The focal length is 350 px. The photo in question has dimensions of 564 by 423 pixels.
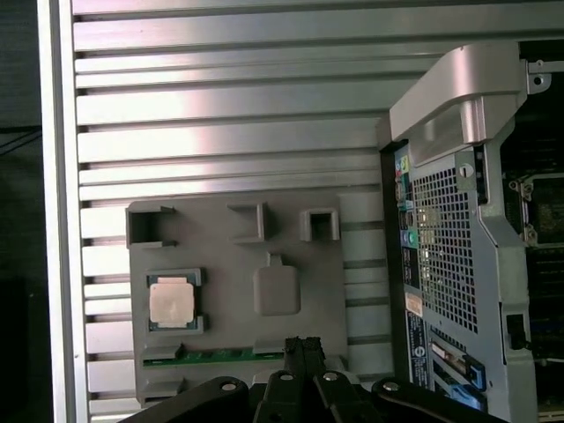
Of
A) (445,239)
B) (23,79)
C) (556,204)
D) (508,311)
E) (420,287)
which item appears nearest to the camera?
(508,311)

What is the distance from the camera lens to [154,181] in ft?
1.203

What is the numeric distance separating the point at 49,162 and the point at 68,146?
0.025m

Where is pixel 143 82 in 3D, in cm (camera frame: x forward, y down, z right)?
(37.0, -14.1, -14.6)

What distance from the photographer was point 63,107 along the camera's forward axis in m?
0.371

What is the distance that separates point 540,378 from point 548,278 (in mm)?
99

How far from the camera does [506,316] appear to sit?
19.8cm

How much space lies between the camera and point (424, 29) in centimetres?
37.6

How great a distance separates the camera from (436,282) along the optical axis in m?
0.277

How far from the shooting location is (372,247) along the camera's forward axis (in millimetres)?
367

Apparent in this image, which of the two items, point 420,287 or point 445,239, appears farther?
point 420,287

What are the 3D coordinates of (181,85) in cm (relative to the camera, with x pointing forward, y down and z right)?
(37.0, -13.8, -10.5)

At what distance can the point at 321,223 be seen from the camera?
351mm

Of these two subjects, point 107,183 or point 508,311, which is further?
point 107,183

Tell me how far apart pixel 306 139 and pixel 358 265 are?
0.143 m

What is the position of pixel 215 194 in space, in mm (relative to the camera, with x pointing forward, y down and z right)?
(367, -22, -68)

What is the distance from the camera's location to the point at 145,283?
344mm

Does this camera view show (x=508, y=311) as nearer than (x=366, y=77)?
Yes

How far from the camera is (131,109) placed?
369 mm

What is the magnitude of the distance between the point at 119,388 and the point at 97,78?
0.326 m

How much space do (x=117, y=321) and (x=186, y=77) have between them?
0.267 m

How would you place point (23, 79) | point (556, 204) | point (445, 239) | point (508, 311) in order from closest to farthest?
point (508, 311) → point (445, 239) → point (556, 204) → point (23, 79)

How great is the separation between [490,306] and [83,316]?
369 millimetres
